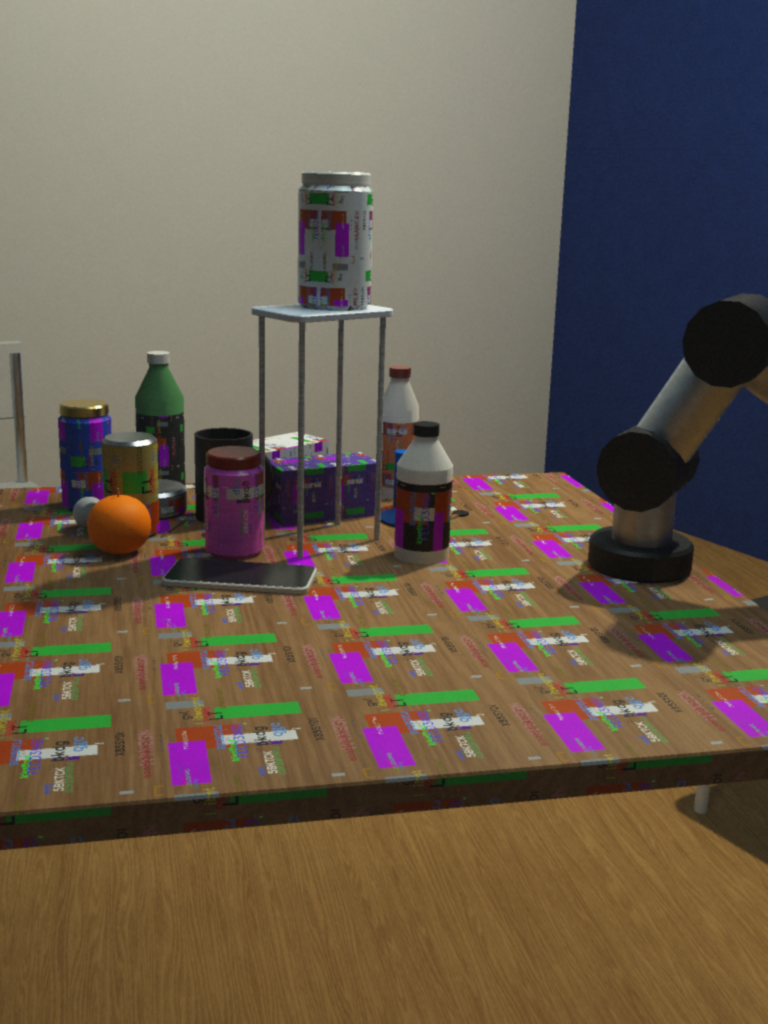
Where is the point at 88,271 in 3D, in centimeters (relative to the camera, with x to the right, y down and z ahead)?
(-97.2, -79.1, 384.6)

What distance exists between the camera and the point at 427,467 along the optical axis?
133.7 cm

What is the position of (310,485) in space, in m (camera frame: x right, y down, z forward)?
(-0.094, -0.034, 1.500)

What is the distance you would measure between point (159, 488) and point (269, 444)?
160 mm

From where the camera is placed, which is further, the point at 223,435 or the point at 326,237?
the point at 223,435

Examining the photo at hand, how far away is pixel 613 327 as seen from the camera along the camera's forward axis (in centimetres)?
473.0

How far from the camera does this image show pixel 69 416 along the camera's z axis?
4.885 ft

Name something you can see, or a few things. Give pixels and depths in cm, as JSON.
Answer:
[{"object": "bottle", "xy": [423, 499], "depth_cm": 134.5}]

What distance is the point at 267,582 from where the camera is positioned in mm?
1266

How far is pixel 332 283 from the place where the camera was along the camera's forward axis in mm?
1327

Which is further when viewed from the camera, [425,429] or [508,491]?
[508,491]

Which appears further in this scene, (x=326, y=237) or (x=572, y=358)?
(x=572, y=358)

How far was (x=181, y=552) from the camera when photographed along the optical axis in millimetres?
1383

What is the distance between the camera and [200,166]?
13.023 ft

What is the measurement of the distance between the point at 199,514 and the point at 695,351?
649 mm

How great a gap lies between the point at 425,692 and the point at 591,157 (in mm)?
4085

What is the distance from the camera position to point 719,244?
13.884 feet

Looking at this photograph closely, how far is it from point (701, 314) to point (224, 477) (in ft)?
1.808
